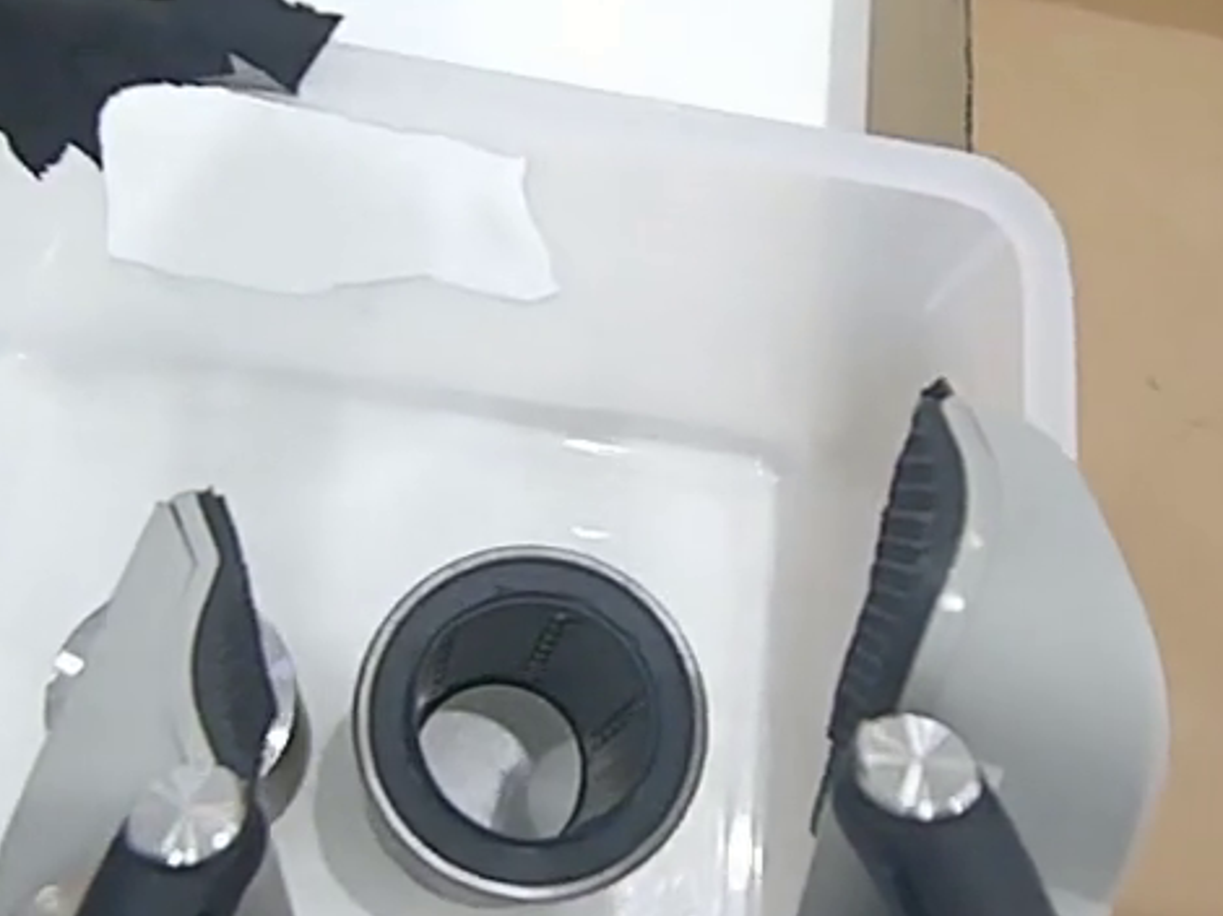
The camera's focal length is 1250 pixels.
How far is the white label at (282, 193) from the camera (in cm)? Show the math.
True size ≈ 7.1 cm
Edge pixels: (106, 189), (527, 199)
Size in the image = √((527 - 106)² + (199 - 189)²) = 421 px
Depth = focal length · true size / size in the image = 1250 · 7.1 / 421 = 21.1 cm
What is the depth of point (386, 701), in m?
0.179
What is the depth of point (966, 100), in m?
0.234
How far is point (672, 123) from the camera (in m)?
0.182
